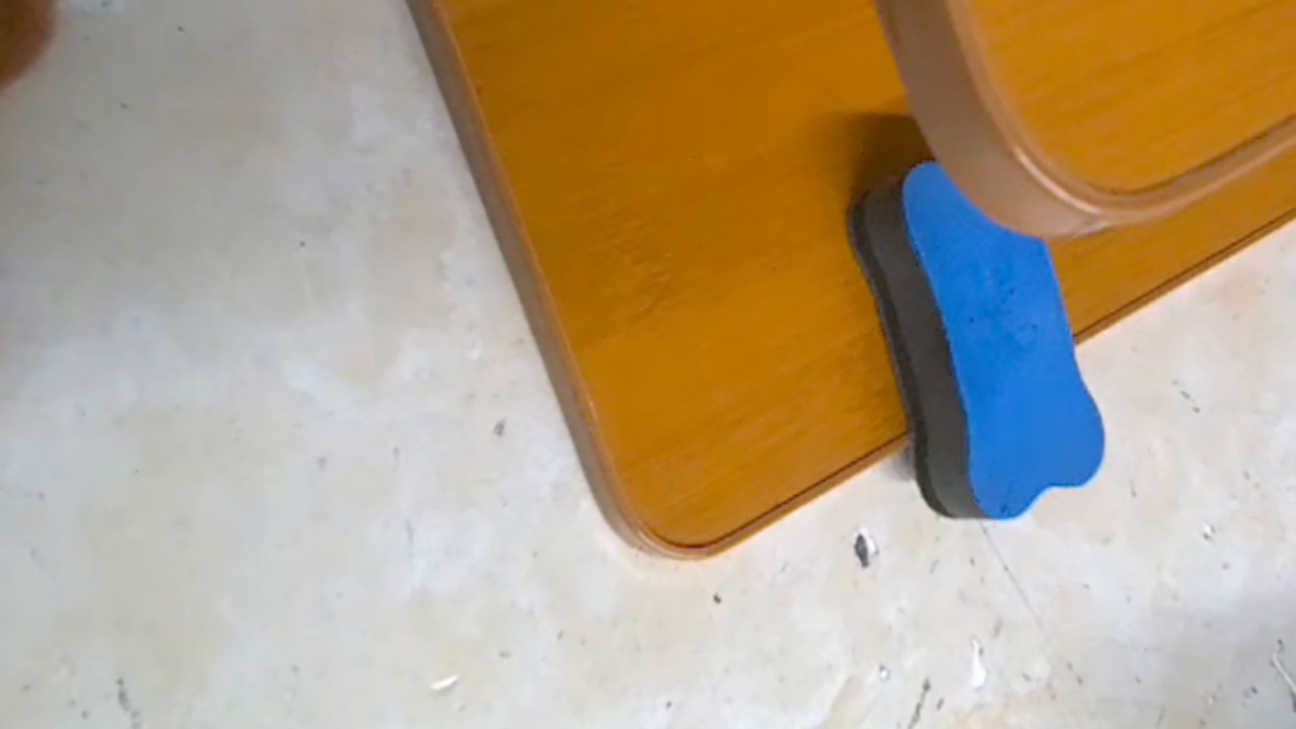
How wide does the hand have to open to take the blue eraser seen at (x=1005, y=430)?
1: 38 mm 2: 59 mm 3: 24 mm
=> 1
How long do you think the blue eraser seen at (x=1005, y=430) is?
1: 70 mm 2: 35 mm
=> 1
